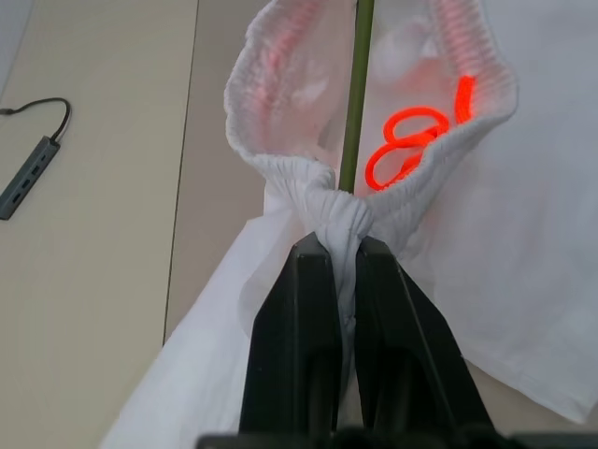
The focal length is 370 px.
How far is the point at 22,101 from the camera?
532 millimetres

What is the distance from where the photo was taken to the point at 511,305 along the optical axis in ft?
0.64

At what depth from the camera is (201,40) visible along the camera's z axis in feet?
1.28

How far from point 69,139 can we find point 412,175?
0.47 meters

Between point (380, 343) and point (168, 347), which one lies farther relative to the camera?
point (168, 347)

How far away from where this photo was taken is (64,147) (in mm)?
444

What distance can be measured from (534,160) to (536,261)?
0.198 ft

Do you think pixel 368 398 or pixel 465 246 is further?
pixel 465 246

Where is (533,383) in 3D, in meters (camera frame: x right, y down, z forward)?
(0.118, 0.079, 0.182)

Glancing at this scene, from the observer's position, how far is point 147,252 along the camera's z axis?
1.037ft

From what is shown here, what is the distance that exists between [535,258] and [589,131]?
81mm

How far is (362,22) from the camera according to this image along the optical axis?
0.12 meters

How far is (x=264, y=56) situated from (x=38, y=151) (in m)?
0.42

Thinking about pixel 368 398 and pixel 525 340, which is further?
pixel 525 340

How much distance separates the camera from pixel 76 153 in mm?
429

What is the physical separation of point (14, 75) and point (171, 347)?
581 millimetres

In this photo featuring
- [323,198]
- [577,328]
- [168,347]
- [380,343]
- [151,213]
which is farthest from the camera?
[151,213]

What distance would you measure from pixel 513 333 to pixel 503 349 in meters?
0.01

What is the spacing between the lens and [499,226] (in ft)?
0.69

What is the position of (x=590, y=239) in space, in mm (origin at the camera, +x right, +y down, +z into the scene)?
(153, 8, 190)

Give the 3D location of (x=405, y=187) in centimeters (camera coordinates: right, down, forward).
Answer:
(2.8, -1.0, 9.7)

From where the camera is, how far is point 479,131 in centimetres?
10.8

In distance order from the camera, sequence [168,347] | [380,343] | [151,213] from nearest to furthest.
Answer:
[380,343] < [168,347] < [151,213]
